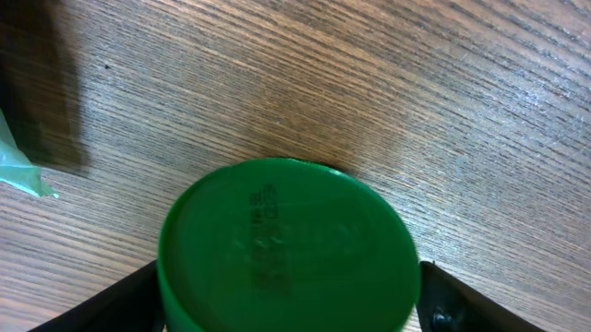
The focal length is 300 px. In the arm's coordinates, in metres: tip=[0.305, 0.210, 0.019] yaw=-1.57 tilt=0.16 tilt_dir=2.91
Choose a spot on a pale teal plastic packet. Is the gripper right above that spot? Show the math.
Pale teal plastic packet: at (19, 171)
Going straight down, the gripper lands at: (295, 211)
Error right in the picture ≈ -0.090 m
Error up in the picture ≈ 0.026 m
Picture right, in the arm's axes = (cos(yaw), sin(yaw)) = (cos(-1.57), sin(-1.57)) = (0.001, -1.000)
Picture up, in the arm's axes = (-sin(yaw), cos(yaw)) = (1.000, 0.001)
Move = error right × picture right + error up × picture up = -0.090 × (0.001, -1.000) + 0.026 × (1.000, 0.001) = (0.026, 0.090) m
New position = tip + move = (0.305, 0.210) + (0.026, 0.090) = (0.331, 0.300) m
Distance to move = √(0.026² + 0.090²) = 0.094 m
Lined up (within 0.02 m)? 0.094 ≥ 0.02, so no
